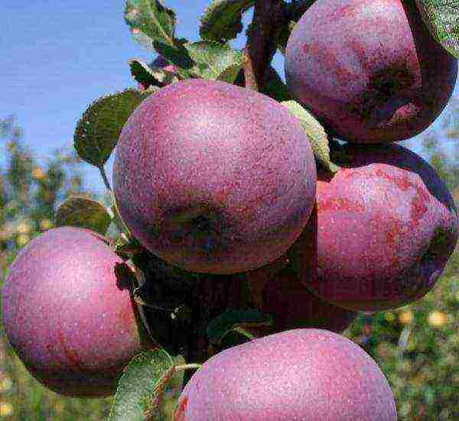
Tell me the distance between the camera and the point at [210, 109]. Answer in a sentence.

The distance between the camera and the point at [210, 109] comes out to 36.3 centimeters.

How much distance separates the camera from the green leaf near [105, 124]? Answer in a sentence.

The z-distance from the camera to the green leaf near [105, 124] is 42.9 centimeters.

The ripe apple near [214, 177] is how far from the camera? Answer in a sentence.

From the viewpoint of this photo, the ripe apple near [214, 177] is 35.7 centimeters away.

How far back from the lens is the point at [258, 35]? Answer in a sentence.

By my estimate, the point at [258, 35] is 41.0 centimeters from the camera.

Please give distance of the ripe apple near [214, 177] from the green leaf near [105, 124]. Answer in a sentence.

The actual distance between the ripe apple near [214, 177] and the green leaf near [105, 124] is close to 9.1 centimeters.

